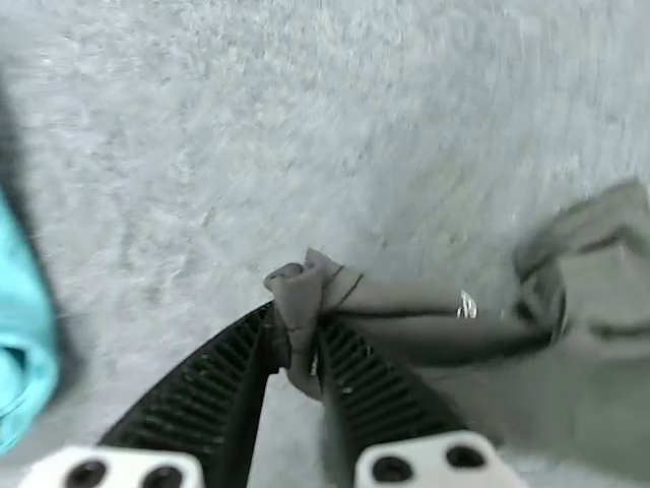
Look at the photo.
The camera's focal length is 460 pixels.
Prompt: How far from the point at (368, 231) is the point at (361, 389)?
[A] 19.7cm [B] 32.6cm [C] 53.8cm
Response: [A]

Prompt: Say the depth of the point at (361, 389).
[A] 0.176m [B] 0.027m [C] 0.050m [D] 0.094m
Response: [D]

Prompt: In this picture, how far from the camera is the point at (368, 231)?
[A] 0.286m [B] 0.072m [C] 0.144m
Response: [A]

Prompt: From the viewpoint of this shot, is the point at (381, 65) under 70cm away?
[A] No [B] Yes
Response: [B]

